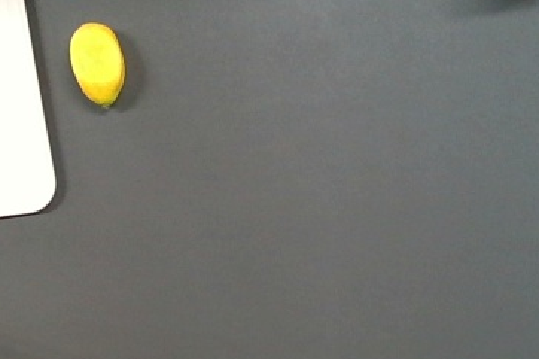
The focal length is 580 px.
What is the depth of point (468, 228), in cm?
66.2
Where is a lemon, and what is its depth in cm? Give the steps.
Pixel: (97, 64)
Edge pixels: (97, 23), (97, 103)
Size in pixels = 103 - 23 = 80 px
Physical size: about 8.2 cm
Distance = focal length * physical size / size in pixels = 580 * 8.2 / 80 = 59.5 cm
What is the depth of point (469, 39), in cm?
62.5
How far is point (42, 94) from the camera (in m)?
0.644
